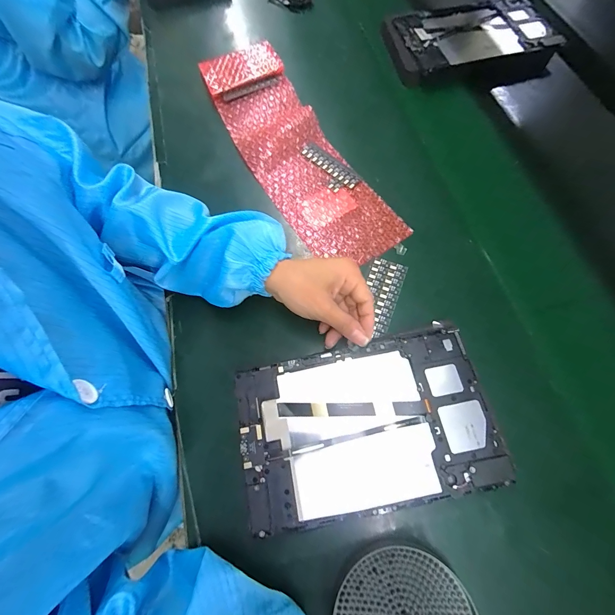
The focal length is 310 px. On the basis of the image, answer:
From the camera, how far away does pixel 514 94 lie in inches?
19.28

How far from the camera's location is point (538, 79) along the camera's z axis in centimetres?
48.8

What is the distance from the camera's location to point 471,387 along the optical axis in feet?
1.000

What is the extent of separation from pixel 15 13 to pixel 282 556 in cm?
86.0

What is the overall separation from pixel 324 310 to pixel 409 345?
104 mm

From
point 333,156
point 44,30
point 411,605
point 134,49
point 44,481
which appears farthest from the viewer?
point 134,49

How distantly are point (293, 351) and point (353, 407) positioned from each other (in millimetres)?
89

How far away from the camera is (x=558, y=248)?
1.245 feet

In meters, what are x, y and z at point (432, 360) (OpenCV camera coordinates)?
(0.128, 0.054, 0.316)

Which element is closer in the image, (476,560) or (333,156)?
(476,560)

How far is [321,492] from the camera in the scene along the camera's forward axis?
0.295 metres

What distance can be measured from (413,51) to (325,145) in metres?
0.217

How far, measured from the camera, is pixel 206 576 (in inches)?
9.74

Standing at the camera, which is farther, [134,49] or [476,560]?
[134,49]

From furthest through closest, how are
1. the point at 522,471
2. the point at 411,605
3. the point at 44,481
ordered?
1. the point at 522,471
2. the point at 411,605
3. the point at 44,481

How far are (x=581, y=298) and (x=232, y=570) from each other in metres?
0.448

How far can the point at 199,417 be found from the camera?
1.126 ft

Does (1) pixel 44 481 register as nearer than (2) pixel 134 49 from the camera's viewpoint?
Yes

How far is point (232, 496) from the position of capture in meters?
0.305

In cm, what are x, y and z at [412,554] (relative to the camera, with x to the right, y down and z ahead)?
(9.0, 21.2, 26.7)

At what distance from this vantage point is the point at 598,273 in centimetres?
36.7

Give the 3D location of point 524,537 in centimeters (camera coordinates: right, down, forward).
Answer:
(19.0, 20.2, 27.2)
